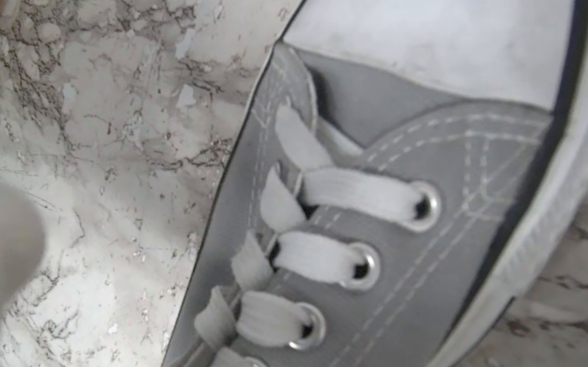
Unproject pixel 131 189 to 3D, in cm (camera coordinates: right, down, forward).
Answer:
(-7.5, 0.3, 20.0)

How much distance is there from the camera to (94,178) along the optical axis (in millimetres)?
214

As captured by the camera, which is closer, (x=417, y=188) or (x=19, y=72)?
(x=417, y=188)

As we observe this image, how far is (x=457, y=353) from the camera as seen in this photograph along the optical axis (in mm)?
109

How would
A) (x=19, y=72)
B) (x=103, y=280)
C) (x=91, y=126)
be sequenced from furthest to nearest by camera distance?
(x=19, y=72), (x=91, y=126), (x=103, y=280)

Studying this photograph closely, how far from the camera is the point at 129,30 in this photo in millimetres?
225

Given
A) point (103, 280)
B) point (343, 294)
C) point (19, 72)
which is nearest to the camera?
point (343, 294)

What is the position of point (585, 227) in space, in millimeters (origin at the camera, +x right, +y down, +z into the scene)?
(70, 11, 120)

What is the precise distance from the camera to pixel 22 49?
0.899 ft

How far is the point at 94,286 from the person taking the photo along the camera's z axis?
198 millimetres

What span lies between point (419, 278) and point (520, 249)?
0.023m

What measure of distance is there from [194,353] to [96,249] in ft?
0.415

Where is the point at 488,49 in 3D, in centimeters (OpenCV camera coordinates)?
(3.7, -2.3, 9.8)

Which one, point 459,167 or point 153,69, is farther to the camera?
point 153,69

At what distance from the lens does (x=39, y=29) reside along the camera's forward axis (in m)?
0.268

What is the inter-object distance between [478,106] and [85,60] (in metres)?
0.209

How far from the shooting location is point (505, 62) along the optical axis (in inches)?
3.83

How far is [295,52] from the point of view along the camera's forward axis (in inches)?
4.94

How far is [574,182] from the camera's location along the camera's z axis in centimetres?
10.4

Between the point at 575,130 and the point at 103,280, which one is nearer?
the point at 575,130

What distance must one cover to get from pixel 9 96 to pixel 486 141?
281 mm

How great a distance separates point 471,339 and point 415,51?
62 mm

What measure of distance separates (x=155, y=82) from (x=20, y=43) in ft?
0.435
